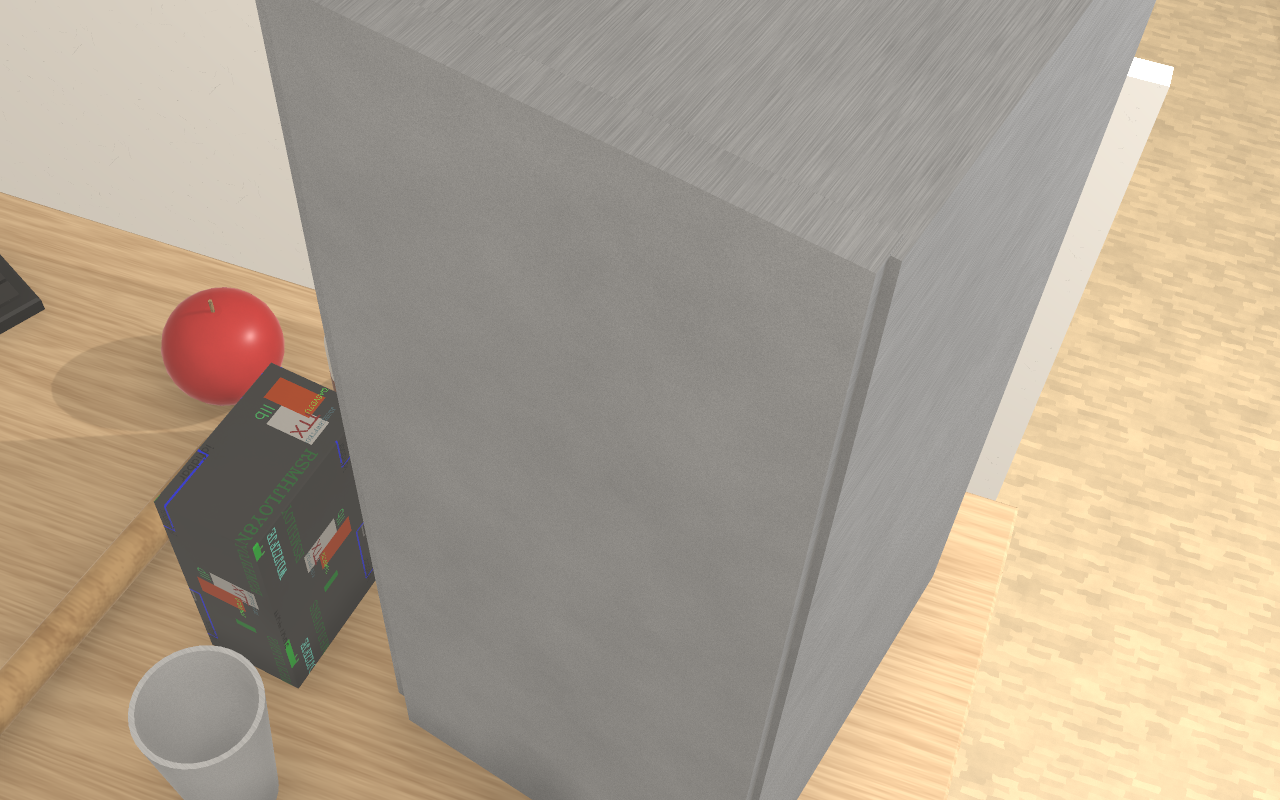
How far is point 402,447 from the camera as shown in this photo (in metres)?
0.625

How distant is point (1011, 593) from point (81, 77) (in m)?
1.245

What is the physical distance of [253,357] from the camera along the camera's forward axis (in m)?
0.961

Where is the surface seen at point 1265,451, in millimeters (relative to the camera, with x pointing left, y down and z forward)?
(-855, 70, 2061)

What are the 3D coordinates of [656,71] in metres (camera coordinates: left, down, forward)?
(-0.005, -0.095, 0.434)

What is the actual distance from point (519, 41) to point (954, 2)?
0.133 metres

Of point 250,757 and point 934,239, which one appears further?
point 250,757

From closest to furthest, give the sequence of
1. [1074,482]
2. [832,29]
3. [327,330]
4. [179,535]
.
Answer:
[832,29]
[327,330]
[179,535]
[1074,482]

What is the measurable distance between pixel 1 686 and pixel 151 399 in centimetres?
22.6

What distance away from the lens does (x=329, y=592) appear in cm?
86.9

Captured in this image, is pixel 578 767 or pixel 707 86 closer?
pixel 707 86

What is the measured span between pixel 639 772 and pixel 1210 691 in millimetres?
1327

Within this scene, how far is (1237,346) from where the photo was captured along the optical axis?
217.1 centimetres

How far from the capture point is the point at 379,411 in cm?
61.4

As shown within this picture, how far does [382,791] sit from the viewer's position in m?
0.850

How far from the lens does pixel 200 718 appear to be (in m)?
0.819

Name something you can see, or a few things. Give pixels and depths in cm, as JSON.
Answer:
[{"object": "box", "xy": [272, 526], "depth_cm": 76.6}]

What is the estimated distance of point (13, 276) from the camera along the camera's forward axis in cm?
104.5
